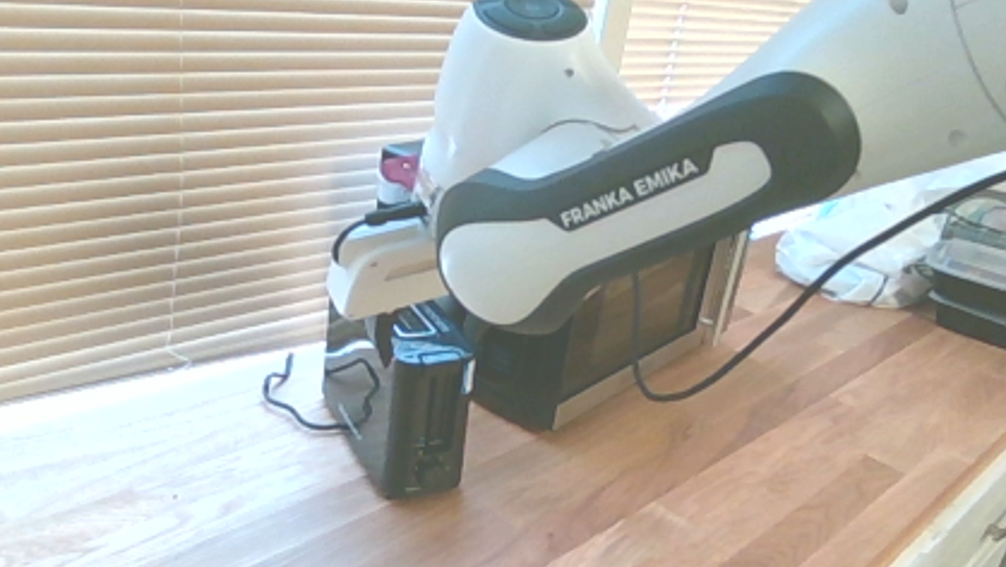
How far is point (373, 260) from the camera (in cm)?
66.8
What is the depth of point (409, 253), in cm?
68.1
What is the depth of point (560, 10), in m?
0.575
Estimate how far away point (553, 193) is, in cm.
49.1
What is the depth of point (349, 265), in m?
0.674
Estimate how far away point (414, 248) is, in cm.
68.0
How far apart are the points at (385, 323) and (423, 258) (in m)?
0.079
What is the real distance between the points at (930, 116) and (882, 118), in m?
0.019
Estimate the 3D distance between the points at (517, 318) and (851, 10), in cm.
23.2
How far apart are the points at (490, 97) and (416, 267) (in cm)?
17.0
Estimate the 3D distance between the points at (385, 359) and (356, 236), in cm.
16.1
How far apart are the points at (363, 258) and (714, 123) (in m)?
0.310
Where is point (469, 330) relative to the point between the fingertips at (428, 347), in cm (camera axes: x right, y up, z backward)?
3.5, 1.5, -1.3
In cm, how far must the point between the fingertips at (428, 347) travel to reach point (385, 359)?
5.3
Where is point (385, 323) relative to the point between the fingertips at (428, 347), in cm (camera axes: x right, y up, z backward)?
-2.5, 2.0, 8.7
